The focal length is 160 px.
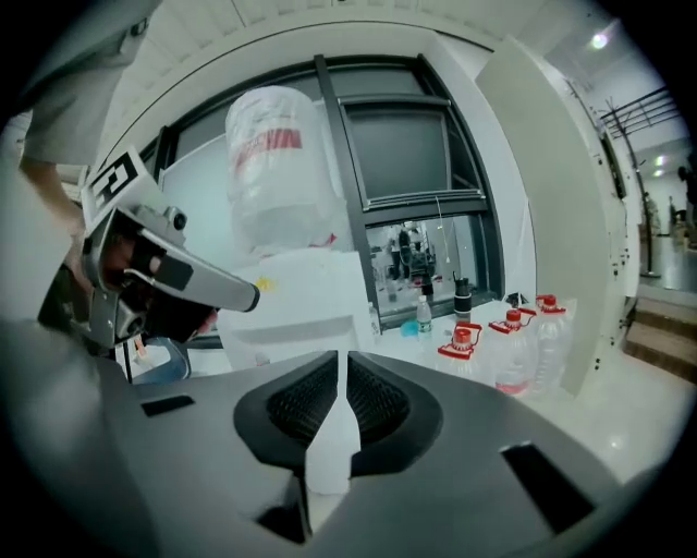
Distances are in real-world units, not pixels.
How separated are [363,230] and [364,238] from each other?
0.132 feet

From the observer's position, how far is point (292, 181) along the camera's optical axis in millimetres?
297

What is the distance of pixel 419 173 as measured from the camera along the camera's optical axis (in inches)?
39.60

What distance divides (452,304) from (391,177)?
933mm

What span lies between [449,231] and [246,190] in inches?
58.17

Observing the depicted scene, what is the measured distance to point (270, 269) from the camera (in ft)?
0.822

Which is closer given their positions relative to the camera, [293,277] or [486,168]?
[293,277]

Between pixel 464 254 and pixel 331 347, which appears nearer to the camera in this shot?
pixel 331 347

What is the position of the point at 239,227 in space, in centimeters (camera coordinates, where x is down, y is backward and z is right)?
(-10.2, -31.3, -23.7)

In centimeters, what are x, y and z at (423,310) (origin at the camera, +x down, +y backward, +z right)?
(16.0, -68.9, 33.4)

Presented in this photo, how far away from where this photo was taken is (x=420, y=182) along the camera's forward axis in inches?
40.07

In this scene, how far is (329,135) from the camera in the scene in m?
0.868

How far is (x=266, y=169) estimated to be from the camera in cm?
27.9

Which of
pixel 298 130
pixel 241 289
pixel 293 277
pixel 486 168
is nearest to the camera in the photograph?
pixel 241 289

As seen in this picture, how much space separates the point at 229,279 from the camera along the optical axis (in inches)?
4.18

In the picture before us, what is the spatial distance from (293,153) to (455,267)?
149.6cm

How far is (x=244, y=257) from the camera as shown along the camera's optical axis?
1.147ft

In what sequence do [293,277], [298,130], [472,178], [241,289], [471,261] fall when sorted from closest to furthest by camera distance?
1. [241,289]
2. [293,277]
3. [298,130]
4. [472,178]
5. [471,261]

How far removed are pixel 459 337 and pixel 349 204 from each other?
0.771 metres

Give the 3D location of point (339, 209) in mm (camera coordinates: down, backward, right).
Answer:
(-158, -390, -22)

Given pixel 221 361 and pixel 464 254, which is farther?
pixel 464 254

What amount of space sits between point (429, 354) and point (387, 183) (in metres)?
1.028

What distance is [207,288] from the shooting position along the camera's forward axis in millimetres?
97
